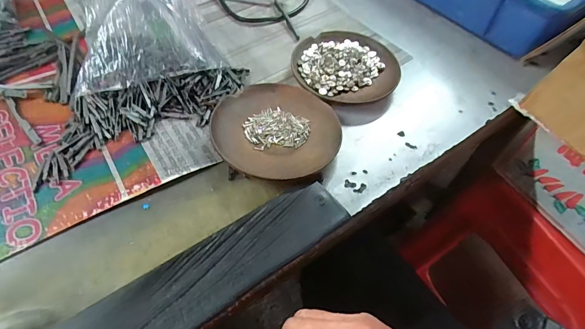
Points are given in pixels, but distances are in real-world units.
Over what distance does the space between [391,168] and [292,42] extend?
201 mm

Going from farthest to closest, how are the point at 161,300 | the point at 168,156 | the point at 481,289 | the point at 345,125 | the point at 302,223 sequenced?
the point at 481,289, the point at 345,125, the point at 168,156, the point at 302,223, the point at 161,300

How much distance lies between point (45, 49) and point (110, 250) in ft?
0.86

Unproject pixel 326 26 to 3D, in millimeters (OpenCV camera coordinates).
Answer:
(42, -173, 450)

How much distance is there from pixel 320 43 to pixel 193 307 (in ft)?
1.00

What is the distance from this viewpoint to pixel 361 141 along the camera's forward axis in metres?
0.34

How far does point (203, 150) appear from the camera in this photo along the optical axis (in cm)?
32.1

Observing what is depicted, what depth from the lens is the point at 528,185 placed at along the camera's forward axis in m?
0.46

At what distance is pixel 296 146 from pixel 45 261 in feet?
0.69

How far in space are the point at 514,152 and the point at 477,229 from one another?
0.15 metres

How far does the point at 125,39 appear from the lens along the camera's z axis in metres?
0.33

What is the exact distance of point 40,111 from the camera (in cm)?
33.8

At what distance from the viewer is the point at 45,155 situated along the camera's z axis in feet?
1.02

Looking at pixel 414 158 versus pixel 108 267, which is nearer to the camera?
pixel 108 267

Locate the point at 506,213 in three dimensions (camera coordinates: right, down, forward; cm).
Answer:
(29.9, 6.9, 50.1)

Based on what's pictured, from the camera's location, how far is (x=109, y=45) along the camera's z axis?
0.34 m

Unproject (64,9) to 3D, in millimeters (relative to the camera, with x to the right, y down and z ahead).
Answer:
(-282, -191, 442)

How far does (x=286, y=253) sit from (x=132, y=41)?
244 millimetres

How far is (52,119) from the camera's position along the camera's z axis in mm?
335

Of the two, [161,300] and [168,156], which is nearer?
[161,300]

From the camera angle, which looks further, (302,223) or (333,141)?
(333,141)

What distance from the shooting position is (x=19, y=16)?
0.43 metres

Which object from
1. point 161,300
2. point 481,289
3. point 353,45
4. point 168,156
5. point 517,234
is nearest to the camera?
point 161,300
